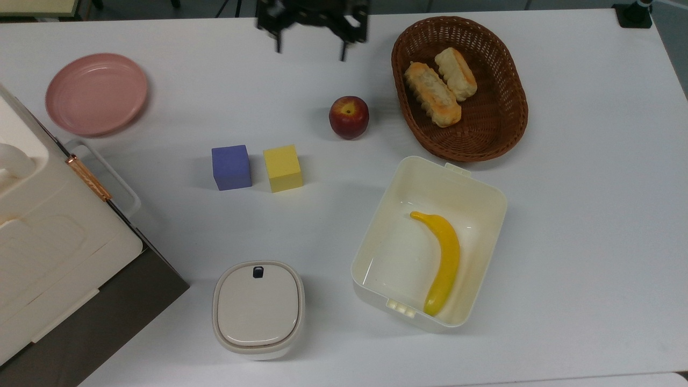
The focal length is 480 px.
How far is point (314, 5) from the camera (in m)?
0.565
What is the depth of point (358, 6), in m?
0.604
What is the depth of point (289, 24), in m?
0.625
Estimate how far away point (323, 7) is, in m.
0.570
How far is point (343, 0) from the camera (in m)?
0.592
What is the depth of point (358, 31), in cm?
63.2
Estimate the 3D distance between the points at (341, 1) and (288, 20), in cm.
7.4
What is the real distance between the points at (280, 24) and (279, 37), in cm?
3.6
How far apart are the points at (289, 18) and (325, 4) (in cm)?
6.7
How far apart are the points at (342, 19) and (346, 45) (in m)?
0.040
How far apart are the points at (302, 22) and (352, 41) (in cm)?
7.2
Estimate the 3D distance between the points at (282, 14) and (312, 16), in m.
0.044
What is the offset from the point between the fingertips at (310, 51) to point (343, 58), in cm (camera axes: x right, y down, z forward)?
4.7, 1.2, -0.9
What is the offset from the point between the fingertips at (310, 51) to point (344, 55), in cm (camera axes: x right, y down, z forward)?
4.9, 0.7, -1.0
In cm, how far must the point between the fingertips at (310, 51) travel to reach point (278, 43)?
5.1
